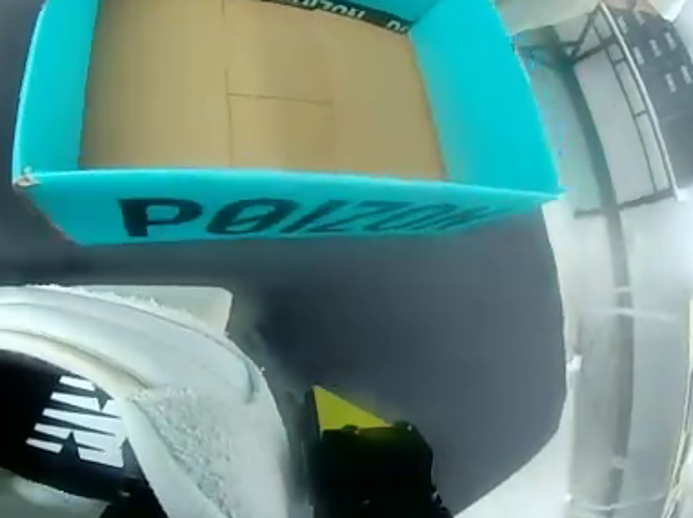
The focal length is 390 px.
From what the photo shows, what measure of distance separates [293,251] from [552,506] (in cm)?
249.9

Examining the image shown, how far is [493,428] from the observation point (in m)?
0.452

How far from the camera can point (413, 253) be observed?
0.416 meters

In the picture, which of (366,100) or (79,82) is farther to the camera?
(366,100)

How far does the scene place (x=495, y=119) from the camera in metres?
0.369

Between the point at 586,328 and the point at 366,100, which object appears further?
the point at 586,328

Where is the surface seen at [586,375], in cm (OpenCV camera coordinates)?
(153.8, 72.4, 199.8)

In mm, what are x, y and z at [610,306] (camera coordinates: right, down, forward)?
(1891, 342, 2243)

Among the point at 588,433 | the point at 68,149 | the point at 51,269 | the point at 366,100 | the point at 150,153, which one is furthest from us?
the point at 588,433

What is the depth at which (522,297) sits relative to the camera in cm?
50.7

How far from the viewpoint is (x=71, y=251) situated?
9.91 inches

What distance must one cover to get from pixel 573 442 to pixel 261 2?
2.600 metres

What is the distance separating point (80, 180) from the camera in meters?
0.136

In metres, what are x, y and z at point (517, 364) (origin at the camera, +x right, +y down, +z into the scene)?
(0.243, 0.146, 0.486)

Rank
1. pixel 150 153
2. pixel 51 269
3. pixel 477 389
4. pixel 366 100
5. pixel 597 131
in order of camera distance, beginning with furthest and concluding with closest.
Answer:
pixel 597 131 > pixel 477 389 > pixel 366 100 > pixel 150 153 > pixel 51 269

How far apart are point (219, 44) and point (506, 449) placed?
61.8cm

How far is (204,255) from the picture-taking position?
30.8 centimetres

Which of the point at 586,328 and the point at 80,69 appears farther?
the point at 586,328

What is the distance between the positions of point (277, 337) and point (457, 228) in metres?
0.230

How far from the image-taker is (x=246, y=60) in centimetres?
34.5

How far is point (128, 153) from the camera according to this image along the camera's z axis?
27.5 cm

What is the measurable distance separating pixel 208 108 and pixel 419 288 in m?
0.283

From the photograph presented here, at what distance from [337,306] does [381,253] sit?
0.243 feet
